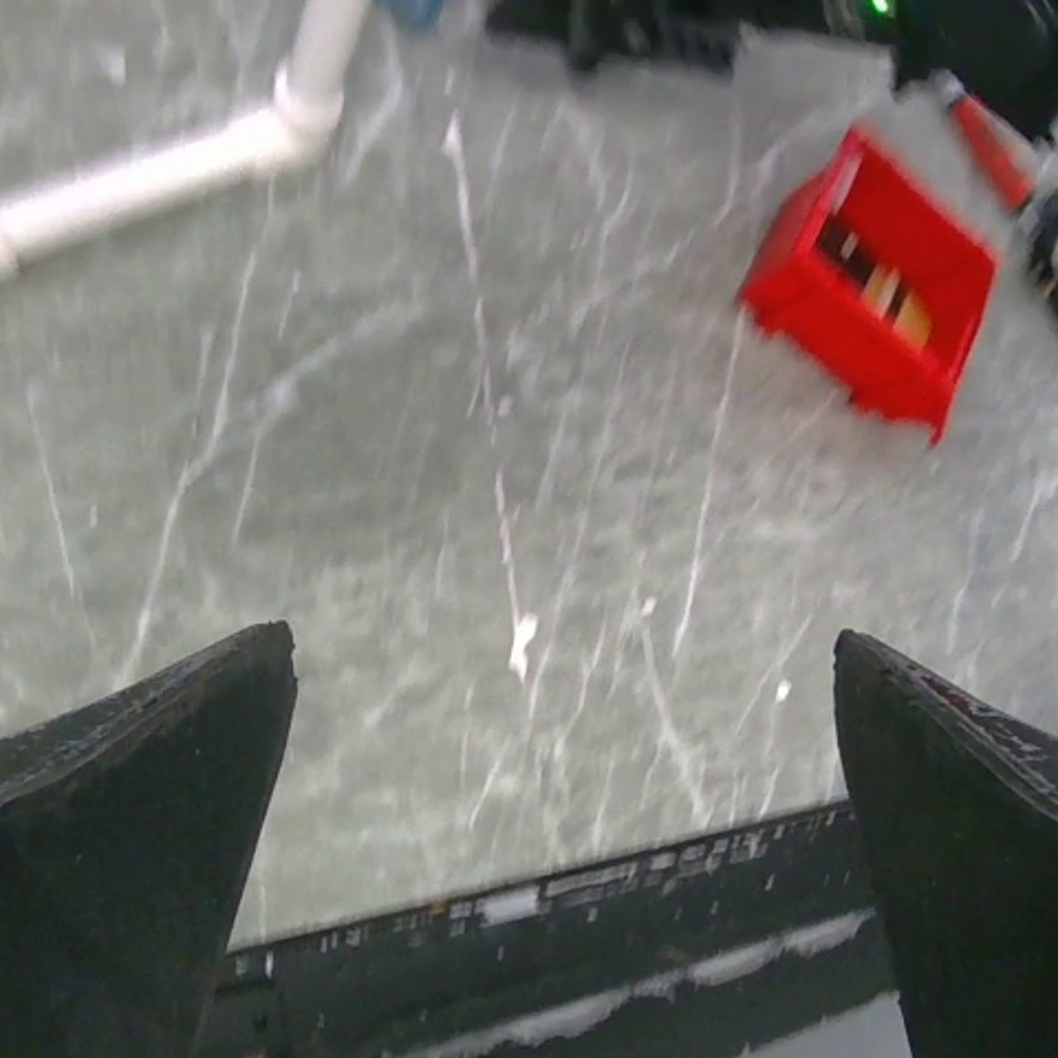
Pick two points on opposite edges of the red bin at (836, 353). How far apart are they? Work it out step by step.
True size ≈ 13.5 cm
Opposite edges: (822, 369), (951, 213)
Size in pixels = √((951 - 822)² + (369 - 213)²) = 202 px
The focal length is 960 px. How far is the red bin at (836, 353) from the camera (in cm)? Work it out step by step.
Distance = focal length × true size / size in pixels = 960 × 13.5 / 202 = 64.2 cm
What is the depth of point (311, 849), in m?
0.453
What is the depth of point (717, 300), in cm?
62.4
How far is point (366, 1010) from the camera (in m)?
0.451
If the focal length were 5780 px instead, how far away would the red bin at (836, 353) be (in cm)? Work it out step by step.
Distance = focal length × true size / size in pixels = 5780 × 13.5 / 202 = 386.3 cm
